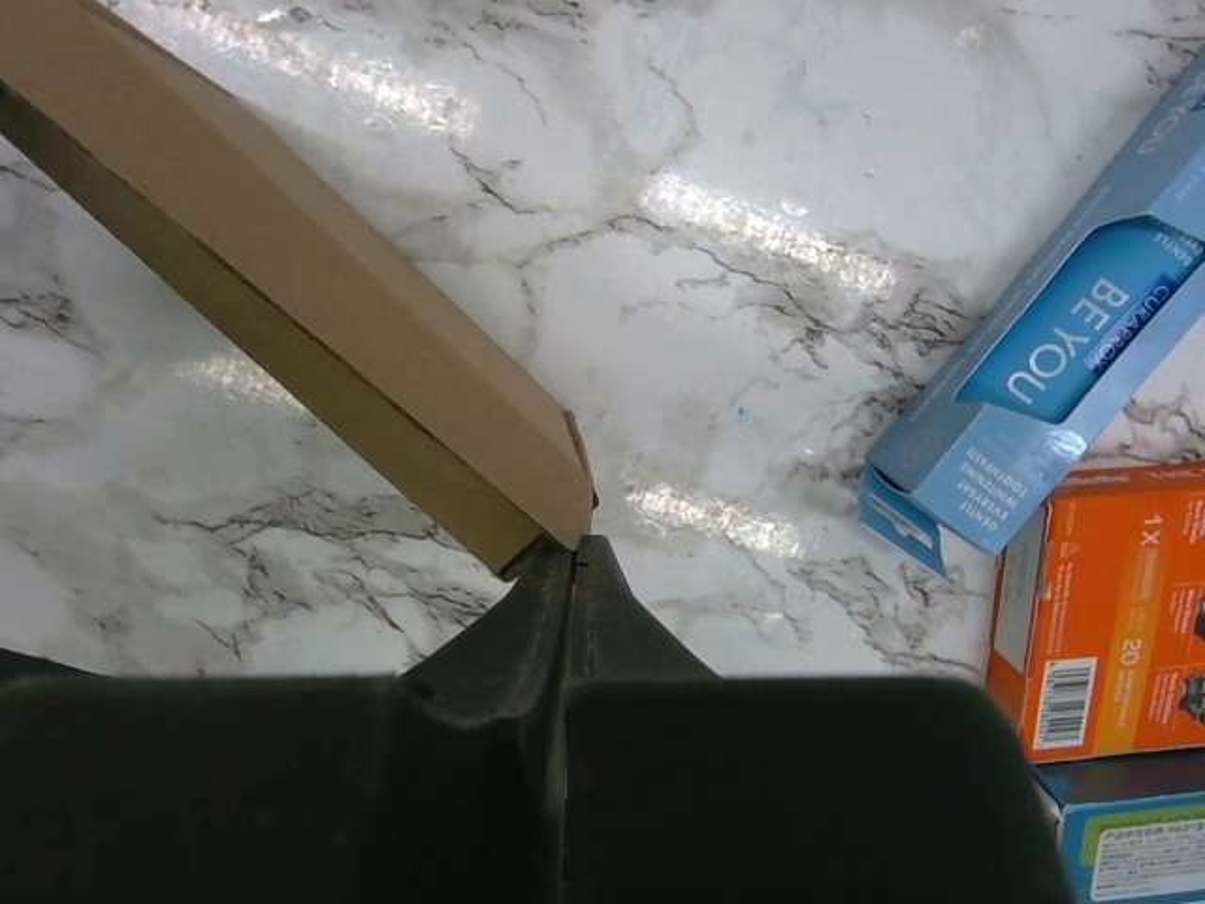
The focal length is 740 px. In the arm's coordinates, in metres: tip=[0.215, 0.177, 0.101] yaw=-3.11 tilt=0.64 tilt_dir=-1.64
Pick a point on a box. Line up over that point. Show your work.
Box: at (1111, 292)
Going straight down, the gripper lands at: (566, 453)
Offset right in the picture ≈ 0.158 m
Offset up in the picture ≈ 0.049 m
Picture right, in the arm's axes = (cos(yaw), sin(yaw)) = (cos(-3.11), sin(-3.11)) = (-1.000, -0.032)
Picture up, in the arm's axes = (-sin(yaw), cos(yaw)) = (0.032, -1.000)
Move = offset right × picture right + offset up × picture up = 0.158 × (-1.000, -0.032) + 0.049 × (0.032, -1.000) = (-0.156, -0.054) m
Target = tip + move = (0.215, 0.177) + (-0.156, -0.054) = (0.059, 0.123) m
Distance to move = √((-0.156)² + (-0.054)²) = 0.165 m
Lined up already (within 0.02 m)? 0.165 ≥ 0.02, so no
